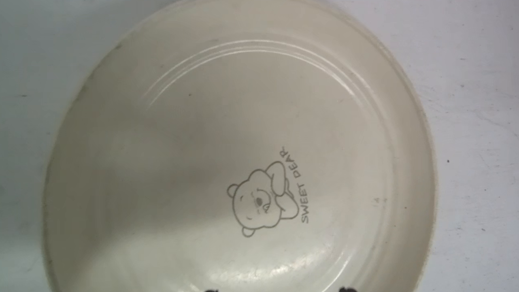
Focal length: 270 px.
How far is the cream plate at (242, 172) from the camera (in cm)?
15.8
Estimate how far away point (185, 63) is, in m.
0.145
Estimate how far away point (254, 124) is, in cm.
15.7
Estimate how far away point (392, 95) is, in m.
0.184
